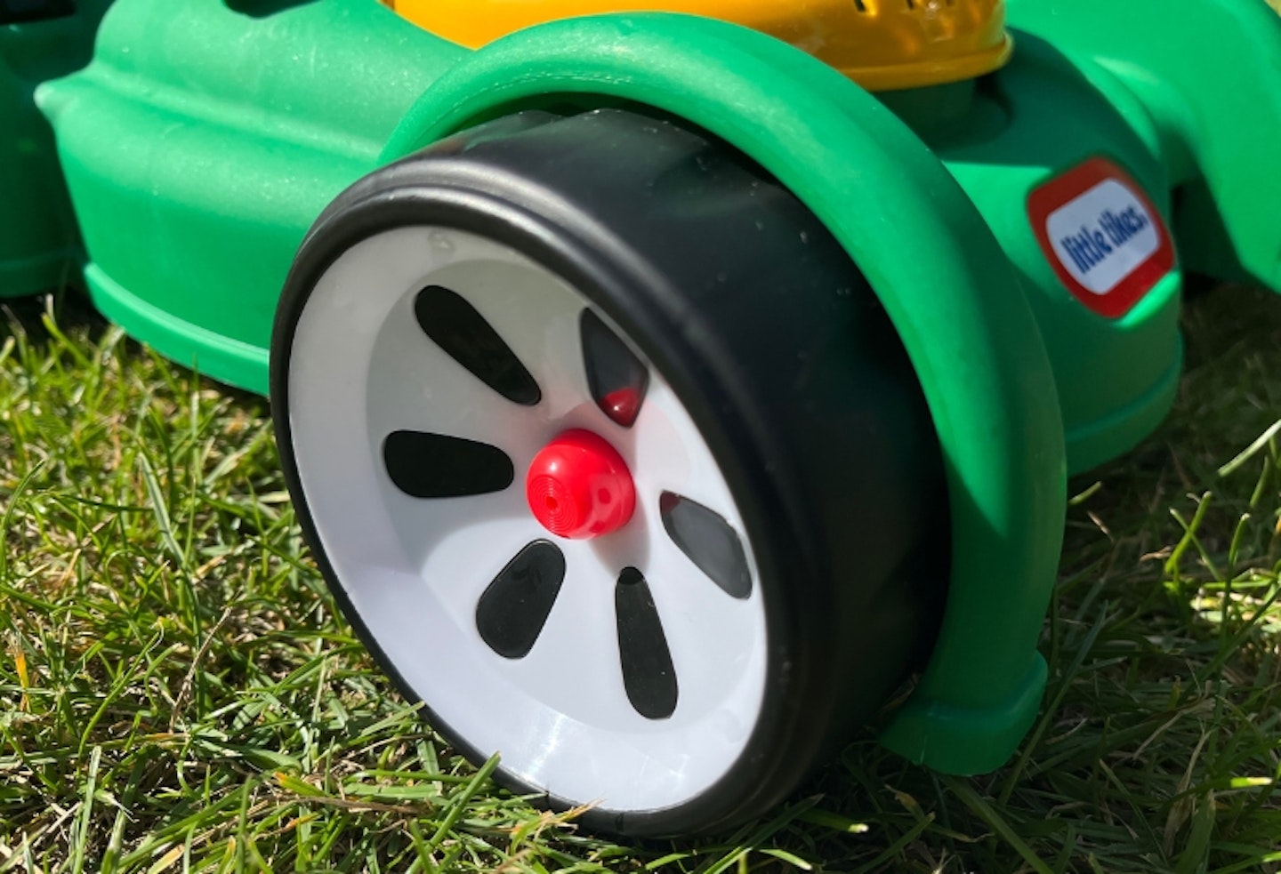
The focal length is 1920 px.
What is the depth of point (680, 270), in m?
0.348
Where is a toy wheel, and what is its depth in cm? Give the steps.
Location: (610, 463)
Edges: (405, 162), (809, 765)
Size in pixels = √((809 − 405)² + (765 − 162)²) = 726 px
Physical size ≈ 14.7 cm
Depth = focal length × physical size / size in pixels = 1920 × 14.7 / 726 = 38.9 cm
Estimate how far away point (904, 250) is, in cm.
35.8
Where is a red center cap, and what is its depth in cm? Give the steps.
Location: (581, 486)
Edges: (539, 452), (625, 524)
Size in pixels = √((625 − 539)² + (524 − 452)²) = 112 px
Physical size ≈ 2.3 cm
Depth = focal length × physical size / size in pixels = 1920 × 2.3 / 112 = 39.4 cm
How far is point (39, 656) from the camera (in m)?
0.459
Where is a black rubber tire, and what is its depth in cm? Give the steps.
Location: (738, 387)
Edges: (512, 121), (902, 678)
Size in pixels = √((902 − 512)² + (678 − 121)²) = 680 px
Physical size ≈ 12.6 cm
Depth = focal length × physical size / size in pixels = 1920 × 12.6 / 680 = 35.6 cm
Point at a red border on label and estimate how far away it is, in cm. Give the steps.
Location: (1070, 194)
Edges: (1059, 175), (1140, 299)
Size in pixels = √((1140 − 1059)² + (299 − 175)²) = 148 px
Physical size ≈ 3.7 cm
Depth = focal length × physical size / size in pixels = 1920 × 3.7 / 148 = 48.0 cm
